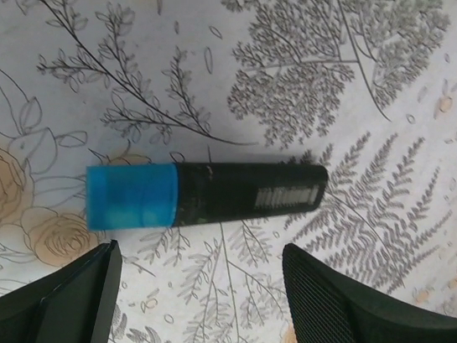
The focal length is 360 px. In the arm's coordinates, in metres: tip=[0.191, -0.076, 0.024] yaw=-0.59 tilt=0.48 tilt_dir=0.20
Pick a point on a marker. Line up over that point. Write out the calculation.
Marker: at (182, 194)
Spot straight below the gripper: (186, 220)
Error right in the picture ≈ -0.006 m
Error up in the picture ≈ 0.024 m
Picture right, in the arm's axes = (cos(yaw), sin(yaw)) = (cos(-0.59), sin(-0.59)) = (0.831, -0.556)
Picture up, in the arm's axes = (-sin(yaw), cos(yaw)) = (0.556, 0.831)
Move = error right × picture right + error up × picture up = -0.006 × (0.831, -0.556) + 0.024 × (0.556, 0.831) = (0.008, 0.023) m
New position = tip + move = (0.191, -0.076) + (0.008, 0.023) = (0.199, -0.053) m
Length of the move = √(0.008² + 0.023²) = 0.024 m
Lined up already (within 0.02 m)? 0.024 ≥ 0.02, so no
